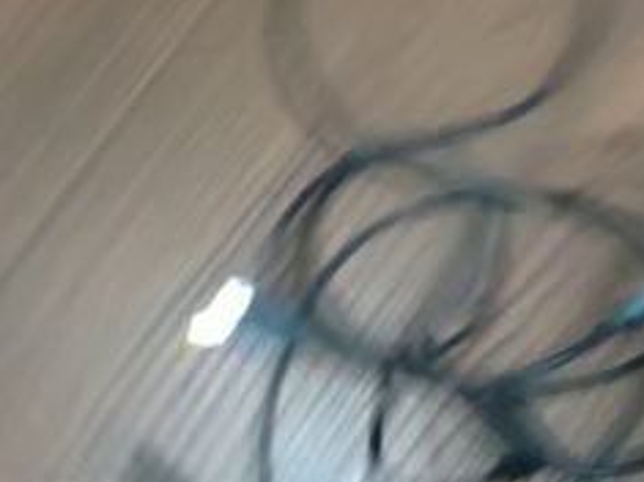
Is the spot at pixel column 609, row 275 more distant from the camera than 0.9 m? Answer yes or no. no
